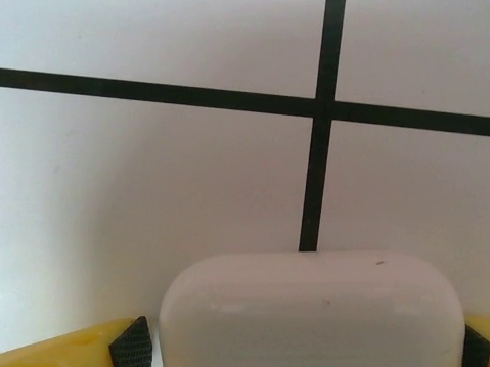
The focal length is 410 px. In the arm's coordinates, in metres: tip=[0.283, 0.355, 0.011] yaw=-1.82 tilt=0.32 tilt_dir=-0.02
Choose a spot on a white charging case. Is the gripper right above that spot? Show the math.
White charging case: at (310, 333)
Going straight down, the gripper lands at: (298, 338)
Offset right in the image ≈ 0.003 m
Offset up in the image ≈ 0.011 m
Image right, in the arm's axes = (cos(yaw), sin(yaw)) = (cos(-1.82), sin(-1.82)) = (-0.247, -0.969)
Image up, in the arm's axes = (-sin(yaw), cos(yaw)) = (0.969, -0.247)
Move = offset right × image right + offset up × image up = 0.003 × (-0.247, -0.969) + 0.011 × (0.969, -0.247) = (0.010, -0.006) m
Goal = tip + move = (0.283, 0.355) + (0.010, -0.006) = (0.293, 0.349) m
Distance to move = √(0.010² + (-0.006)²) = 0.012 m
Lined up (within 0.02 m)? 0.012 < 0.02, so yes
